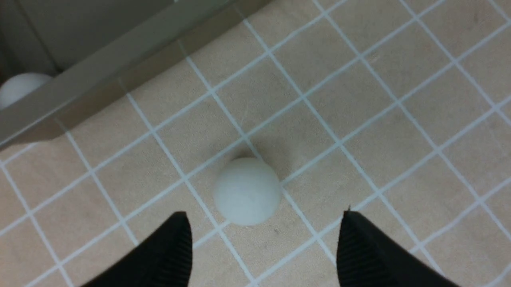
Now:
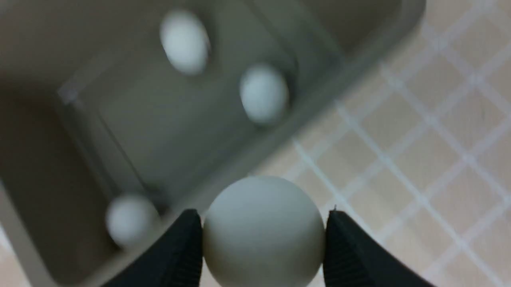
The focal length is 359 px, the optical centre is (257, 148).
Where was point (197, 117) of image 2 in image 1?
out of view
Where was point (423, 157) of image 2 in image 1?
[401, 62]
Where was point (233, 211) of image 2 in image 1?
moved
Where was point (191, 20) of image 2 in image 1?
out of view
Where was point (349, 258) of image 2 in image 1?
on the gripper
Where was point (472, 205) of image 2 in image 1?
[449, 121]
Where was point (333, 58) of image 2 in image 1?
out of view
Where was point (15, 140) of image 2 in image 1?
out of view
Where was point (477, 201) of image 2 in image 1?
[456, 116]
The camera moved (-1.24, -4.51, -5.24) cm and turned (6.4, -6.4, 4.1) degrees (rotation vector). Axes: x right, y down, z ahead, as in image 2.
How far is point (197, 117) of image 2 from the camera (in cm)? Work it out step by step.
Same point in image 1: out of view, so can't triangulate
Depth by eye: about 32.1 cm
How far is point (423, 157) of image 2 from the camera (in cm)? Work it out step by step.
Same point in image 1: (401, 62)
Lens distortion: small
With the camera's turn undone = (401, 62) rotated by (-6.4, 6.4, -4.1) degrees = (441, 88)
Shift in y = 88 - 157 = -69 px
Pixels from centre = 88 - 148 = -60 px
Depth = (focal length * move down - pixels from centre * move ahead) / shift = (359 * (-4.51) - (-60) * (-5.24)) / (-69) = (-1619.09 - 314.4) / (-69) = -1933.49 / (-69) = 28.0 cm
